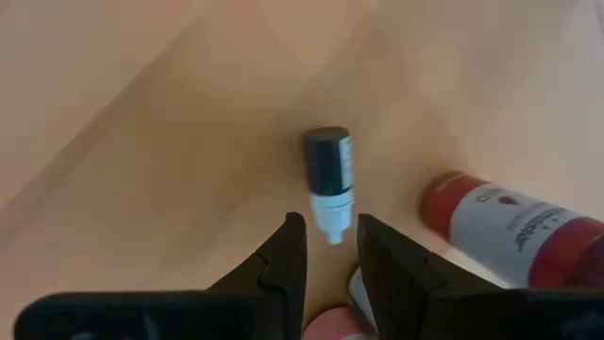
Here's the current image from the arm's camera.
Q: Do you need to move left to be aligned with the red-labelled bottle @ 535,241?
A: nope
